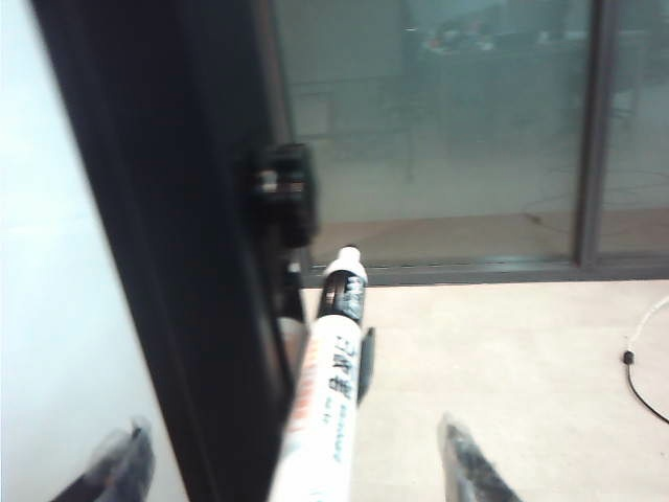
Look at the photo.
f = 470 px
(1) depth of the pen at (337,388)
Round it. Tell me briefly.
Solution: Looking through the camera, the pen at (337,388) is about 11 cm away.
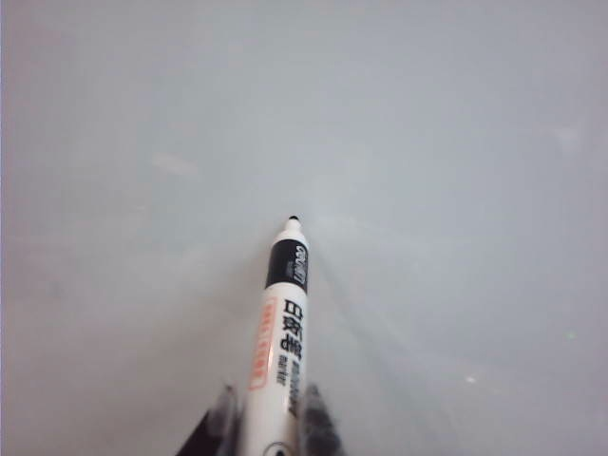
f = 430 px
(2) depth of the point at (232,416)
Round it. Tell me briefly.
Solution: Looking through the camera, the point at (232,416) is about 9 cm away.
